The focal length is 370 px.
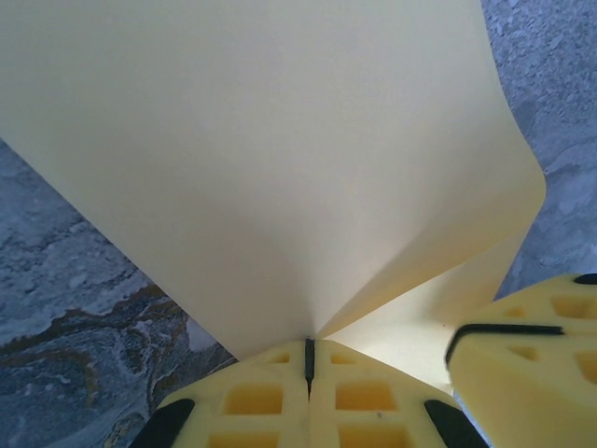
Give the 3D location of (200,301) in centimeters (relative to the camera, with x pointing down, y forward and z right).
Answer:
(1.6, 7.6, -2.1)

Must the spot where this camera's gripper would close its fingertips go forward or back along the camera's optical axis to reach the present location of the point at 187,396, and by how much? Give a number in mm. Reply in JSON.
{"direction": "back", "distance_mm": 28}

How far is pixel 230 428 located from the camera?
0.190 feet

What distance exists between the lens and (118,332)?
0.228ft

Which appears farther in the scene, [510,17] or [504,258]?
[504,258]

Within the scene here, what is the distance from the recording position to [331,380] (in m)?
0.07

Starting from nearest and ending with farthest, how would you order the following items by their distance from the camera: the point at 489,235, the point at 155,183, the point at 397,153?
the point at 155,183 → the point at 397,153 → the point at 489,235

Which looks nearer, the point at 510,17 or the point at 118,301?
the point at 118,301

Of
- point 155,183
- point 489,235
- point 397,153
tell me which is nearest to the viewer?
point 155,183

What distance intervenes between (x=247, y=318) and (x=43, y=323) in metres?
0.04

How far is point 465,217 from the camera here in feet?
0.35

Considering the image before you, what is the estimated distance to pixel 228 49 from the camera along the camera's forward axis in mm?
63

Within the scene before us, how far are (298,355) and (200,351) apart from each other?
0.02m

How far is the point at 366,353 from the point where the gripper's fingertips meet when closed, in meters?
0.02

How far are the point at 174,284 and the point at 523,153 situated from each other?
106 mm

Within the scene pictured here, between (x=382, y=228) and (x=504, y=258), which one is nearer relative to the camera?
(x=382, y=228)

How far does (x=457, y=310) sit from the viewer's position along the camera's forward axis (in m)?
0.12

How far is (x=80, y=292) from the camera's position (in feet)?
0.21

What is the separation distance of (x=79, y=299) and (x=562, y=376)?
9.3 cm

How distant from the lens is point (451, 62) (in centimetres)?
8.8

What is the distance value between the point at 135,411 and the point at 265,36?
7.9 cm

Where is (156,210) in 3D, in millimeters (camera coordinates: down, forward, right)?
(-3, 66, -27)

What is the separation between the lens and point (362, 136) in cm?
8.2

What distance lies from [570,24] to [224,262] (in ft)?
0.38

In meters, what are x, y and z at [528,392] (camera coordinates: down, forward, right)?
(0.034, 0.074, 0.046)

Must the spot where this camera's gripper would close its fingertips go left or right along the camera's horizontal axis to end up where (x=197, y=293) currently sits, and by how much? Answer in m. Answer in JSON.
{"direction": "left", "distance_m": 0.023}

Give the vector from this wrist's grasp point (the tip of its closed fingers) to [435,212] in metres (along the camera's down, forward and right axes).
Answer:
(-0.038, 0.007, 0.035)
